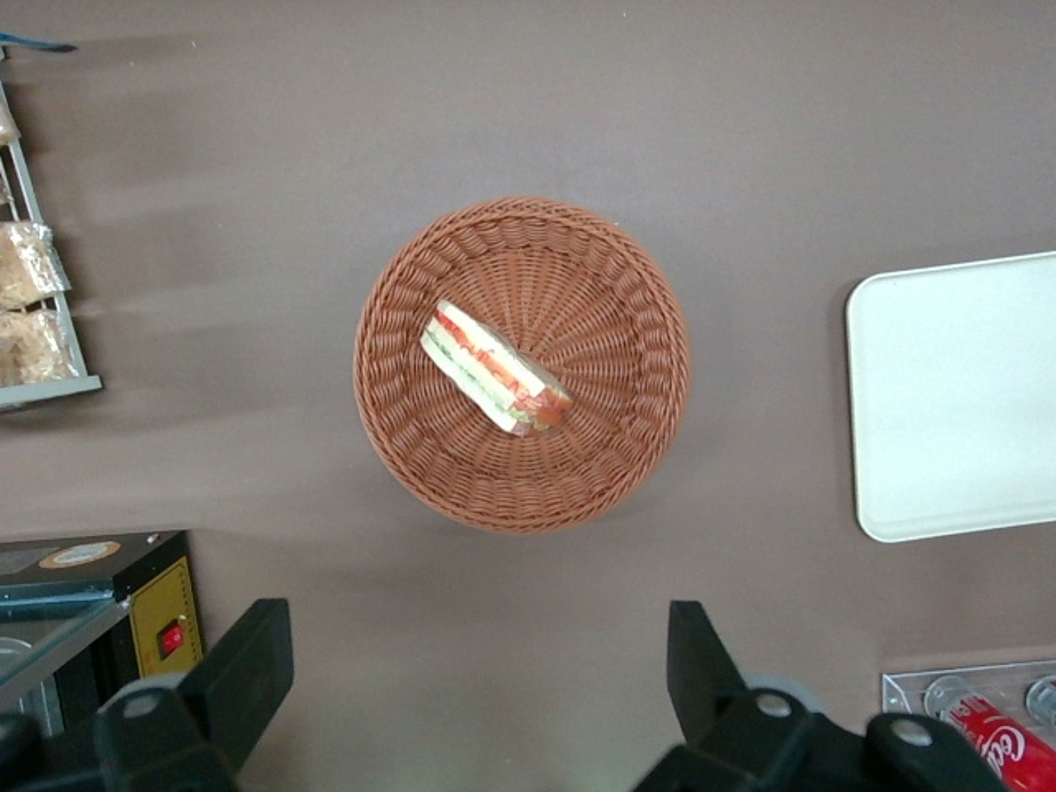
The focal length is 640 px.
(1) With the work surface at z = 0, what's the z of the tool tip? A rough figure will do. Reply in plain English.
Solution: To bring its tips level with the work surface, the hand must descend 458 mm.
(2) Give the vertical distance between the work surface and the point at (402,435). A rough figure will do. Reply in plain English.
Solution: Measured up from the work surface, the point at (402,435) is at 33 mm.
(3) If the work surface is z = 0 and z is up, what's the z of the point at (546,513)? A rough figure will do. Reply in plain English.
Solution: The point at (546,513) is 44 mm above the work surface.
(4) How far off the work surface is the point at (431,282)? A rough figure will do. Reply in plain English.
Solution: Relative to the work surface, the height of the point at (431,282) is 20 mm.
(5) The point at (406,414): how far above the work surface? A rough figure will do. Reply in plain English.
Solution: Relative to the work surface, the height of the point at (406,414) is 22 mm.
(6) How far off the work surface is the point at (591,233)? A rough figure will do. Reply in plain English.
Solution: Relative to the work surface, the height of the point at (591,233) is 56 mm.
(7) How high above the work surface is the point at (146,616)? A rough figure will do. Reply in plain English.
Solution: Measured up from the work surface, the point at (146,616) is at 91 mm.
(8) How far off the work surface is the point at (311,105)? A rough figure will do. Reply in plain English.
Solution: Measured up from the work surface, the point at (311,105) is at 0 mm.
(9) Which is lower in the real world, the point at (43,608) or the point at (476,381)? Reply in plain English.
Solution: Of the point at (43,608) and the point at (476,381), the point at (476,381) is lower.
